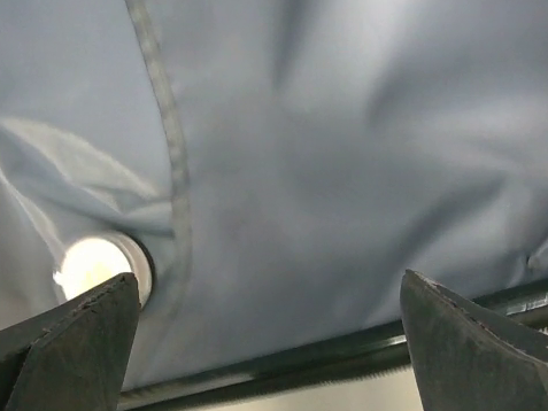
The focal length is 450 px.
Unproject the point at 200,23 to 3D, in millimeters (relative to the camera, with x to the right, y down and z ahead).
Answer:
(-49, -121, 302)

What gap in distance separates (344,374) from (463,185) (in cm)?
11.5

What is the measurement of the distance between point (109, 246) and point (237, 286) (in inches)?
3.78

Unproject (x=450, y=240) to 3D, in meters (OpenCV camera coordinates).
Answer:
(0.084, 0.017, 0.215)

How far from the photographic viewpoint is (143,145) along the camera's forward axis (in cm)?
31.1

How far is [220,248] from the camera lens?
27.1 centimetres

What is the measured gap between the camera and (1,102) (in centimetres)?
32.9

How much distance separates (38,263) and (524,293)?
304 millimetres

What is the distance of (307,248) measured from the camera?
0.24 metres

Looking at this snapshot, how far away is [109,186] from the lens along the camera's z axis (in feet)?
1.03

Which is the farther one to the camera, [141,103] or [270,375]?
[141,103]

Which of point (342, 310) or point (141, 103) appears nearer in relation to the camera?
point (342, 310)

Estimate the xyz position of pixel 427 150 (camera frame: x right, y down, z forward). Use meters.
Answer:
(0.083, -0.029, 0.246)

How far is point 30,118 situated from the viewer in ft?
1.07

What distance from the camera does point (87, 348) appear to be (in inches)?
4.21

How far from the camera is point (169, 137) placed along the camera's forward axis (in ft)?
1.00

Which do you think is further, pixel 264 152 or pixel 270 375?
pixel 264 152

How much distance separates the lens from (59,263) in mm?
319

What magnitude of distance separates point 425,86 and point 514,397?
8.23 inches

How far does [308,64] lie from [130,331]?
20.2 centimetres

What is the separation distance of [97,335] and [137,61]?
24.5cm
